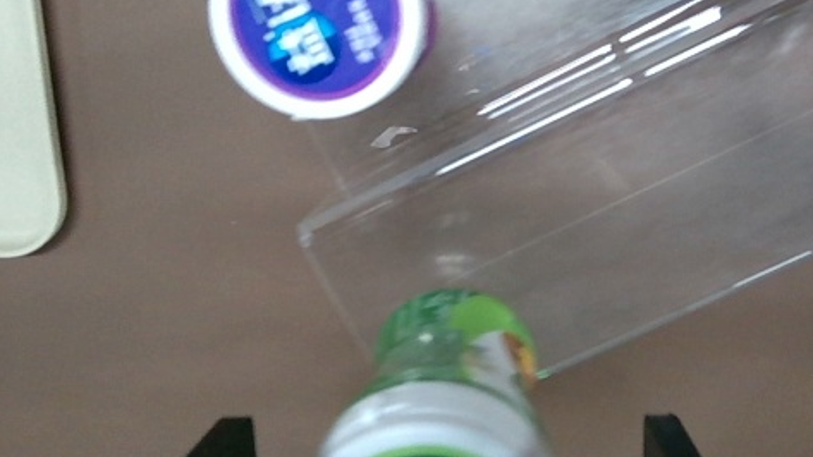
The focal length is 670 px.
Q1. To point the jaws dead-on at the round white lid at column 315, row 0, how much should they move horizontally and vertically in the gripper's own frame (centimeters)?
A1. 3.7 cm left, 10.0 cm up

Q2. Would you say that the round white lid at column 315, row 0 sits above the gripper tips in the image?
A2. yes

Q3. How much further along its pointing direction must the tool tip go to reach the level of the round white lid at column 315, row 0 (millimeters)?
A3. approx. 27 mm

